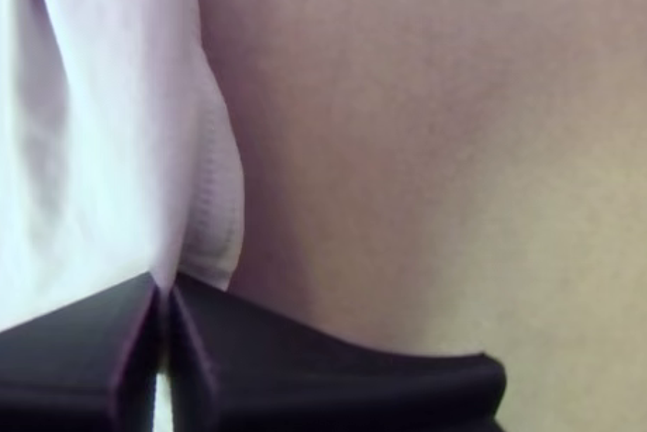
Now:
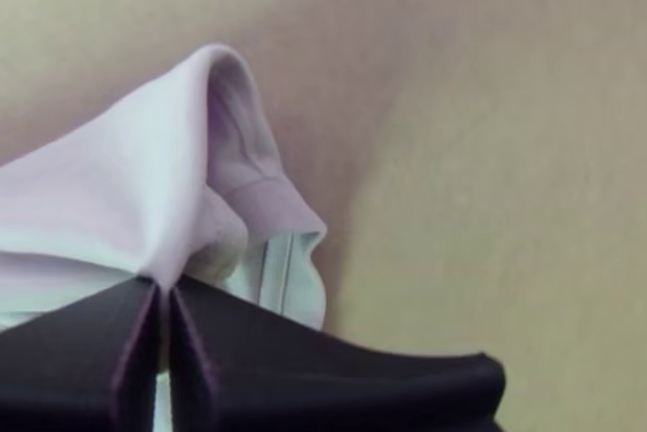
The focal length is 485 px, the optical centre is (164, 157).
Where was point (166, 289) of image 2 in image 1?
on the gripper
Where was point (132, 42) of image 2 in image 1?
out of view
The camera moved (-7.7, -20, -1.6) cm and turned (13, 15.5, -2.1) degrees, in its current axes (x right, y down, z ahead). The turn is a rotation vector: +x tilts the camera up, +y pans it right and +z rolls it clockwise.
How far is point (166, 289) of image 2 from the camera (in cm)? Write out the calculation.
Match in image 1: it moves with the camera, so can't triangulate
Depth by eye ~ 10.0 cm
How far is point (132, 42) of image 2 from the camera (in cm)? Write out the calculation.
Match in image 1: out of view, so can't triangulate
Depth by eye ~ 20.0 cm
